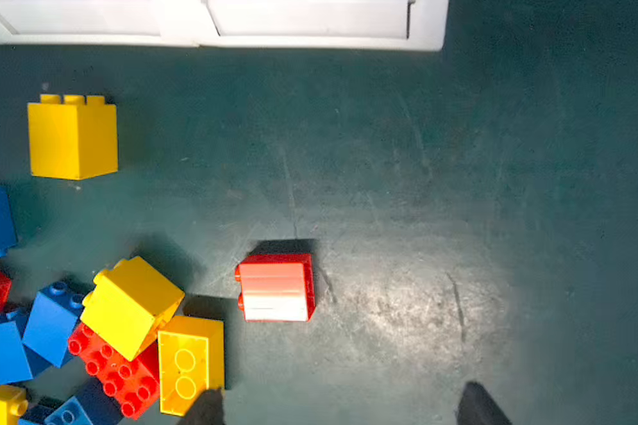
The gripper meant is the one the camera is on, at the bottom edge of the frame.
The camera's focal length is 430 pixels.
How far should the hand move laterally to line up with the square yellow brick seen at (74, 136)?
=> Left: 13.7 cm.
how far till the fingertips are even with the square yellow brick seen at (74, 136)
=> ~15.9 cm.
